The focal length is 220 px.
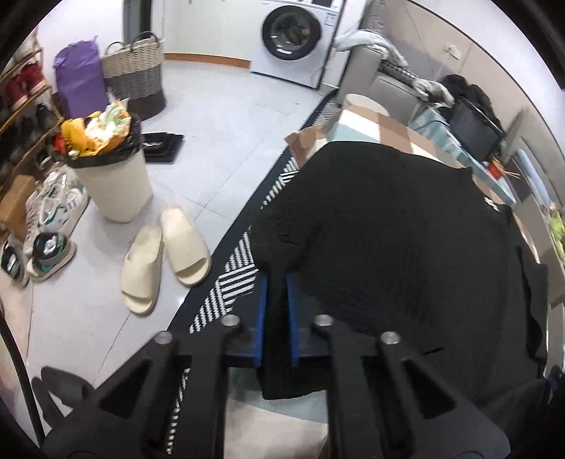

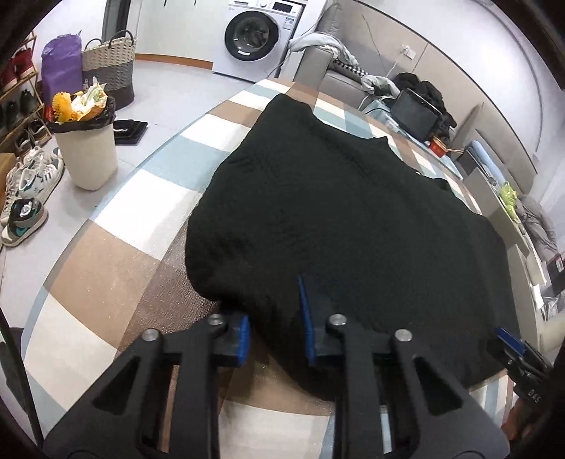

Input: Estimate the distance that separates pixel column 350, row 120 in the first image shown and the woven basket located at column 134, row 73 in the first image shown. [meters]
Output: 1.283 metres
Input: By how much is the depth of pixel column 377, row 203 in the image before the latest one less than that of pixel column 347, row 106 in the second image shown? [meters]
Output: 0.323 metres
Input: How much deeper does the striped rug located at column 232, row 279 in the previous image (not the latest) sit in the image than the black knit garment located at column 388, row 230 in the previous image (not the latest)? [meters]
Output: 0.492 metres
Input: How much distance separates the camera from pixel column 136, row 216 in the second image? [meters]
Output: 0.164 metres
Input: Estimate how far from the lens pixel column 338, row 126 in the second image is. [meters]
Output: 0.390 metres
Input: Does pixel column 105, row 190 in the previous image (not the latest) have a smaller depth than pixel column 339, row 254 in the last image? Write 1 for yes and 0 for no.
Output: 0
